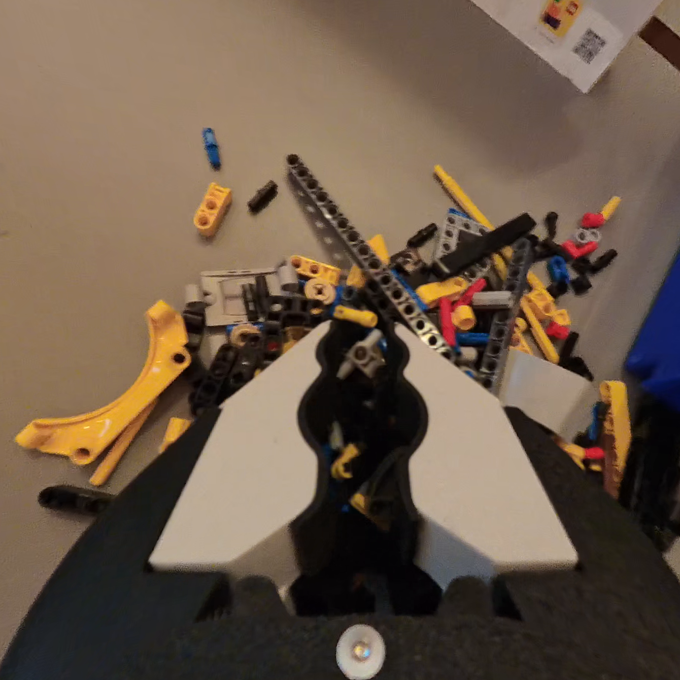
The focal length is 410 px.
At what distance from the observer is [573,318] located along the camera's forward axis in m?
0.20

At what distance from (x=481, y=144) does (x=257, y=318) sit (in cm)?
14.8

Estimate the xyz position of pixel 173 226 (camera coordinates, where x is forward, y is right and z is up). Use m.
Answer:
(0.189, -0.072, 0.049)

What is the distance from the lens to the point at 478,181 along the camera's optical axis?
0.691 ft

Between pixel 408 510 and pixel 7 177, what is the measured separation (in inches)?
8.37

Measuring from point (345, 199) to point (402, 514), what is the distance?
162 mm

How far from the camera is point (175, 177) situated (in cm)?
19.4

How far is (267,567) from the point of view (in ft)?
0.21

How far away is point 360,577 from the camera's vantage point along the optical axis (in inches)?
5.46

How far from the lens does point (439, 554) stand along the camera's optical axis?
0.07 m

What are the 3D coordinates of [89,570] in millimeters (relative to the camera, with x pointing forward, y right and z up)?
(63, -38, -35)

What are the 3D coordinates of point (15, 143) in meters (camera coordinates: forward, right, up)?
(0.189, -0.135, 0.081)

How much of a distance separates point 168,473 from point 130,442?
0.10 m

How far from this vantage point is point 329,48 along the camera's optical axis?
0.22 m

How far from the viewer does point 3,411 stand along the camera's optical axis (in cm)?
16.5

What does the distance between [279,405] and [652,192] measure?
0.804 ft

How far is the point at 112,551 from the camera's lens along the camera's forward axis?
0.07m
